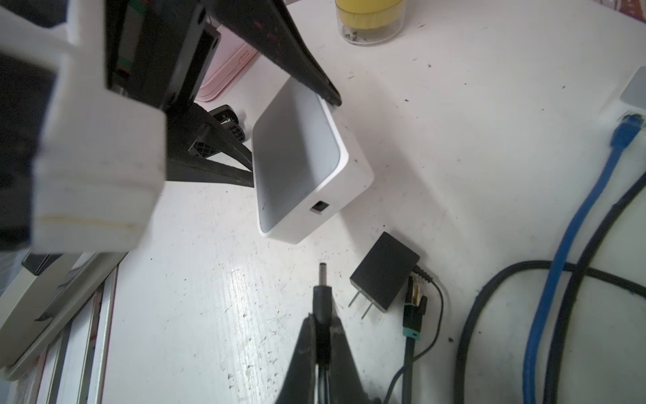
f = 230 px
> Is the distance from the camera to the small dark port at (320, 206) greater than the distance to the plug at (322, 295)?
Yes.
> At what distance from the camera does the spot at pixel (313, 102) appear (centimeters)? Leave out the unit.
13.2
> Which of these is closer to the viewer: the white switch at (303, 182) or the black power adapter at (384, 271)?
white switch
